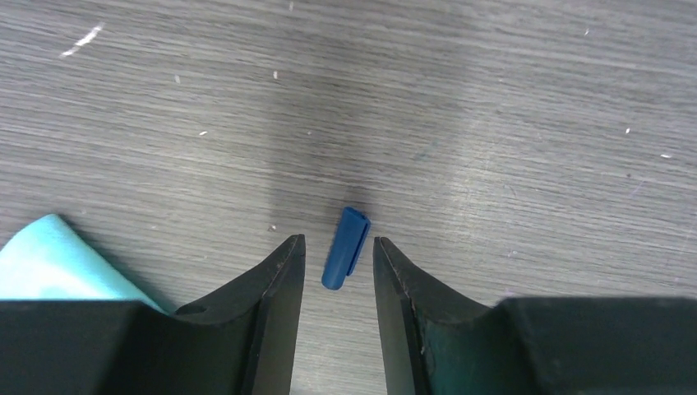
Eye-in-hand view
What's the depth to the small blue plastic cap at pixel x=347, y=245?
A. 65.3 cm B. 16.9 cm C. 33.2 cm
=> B.
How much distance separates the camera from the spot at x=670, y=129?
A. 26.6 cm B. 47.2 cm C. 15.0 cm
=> C.
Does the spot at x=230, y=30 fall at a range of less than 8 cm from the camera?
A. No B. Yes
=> A.
